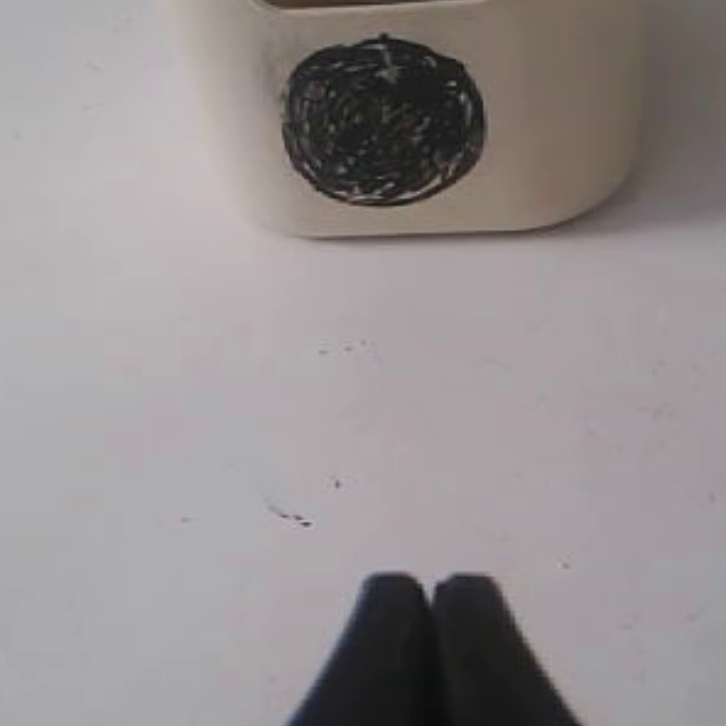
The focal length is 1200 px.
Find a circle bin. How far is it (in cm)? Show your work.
Position in the image: (376, 99)
Endpoints: (165, 20), (646, 20)
Apparent size = 646 - 165 = 481 px
True size ≈ 15.5 cm
Distance from the camera = focal length × true size / apparent size = 1200 × 15.5 / 481 = 38.7 cm
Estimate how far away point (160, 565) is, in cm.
32.3
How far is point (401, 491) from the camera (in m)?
0.33
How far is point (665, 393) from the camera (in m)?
0.35
